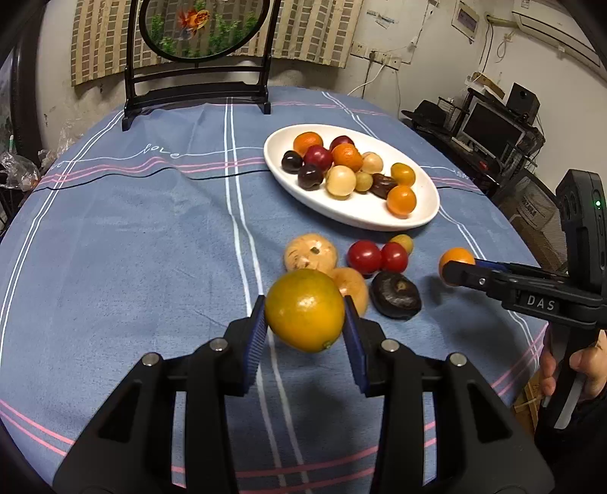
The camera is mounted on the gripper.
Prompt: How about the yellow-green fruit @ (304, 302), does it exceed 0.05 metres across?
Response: no

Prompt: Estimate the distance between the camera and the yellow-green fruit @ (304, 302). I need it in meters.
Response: 0.099

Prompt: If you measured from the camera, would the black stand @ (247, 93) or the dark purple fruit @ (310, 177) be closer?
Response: dark purple fruit

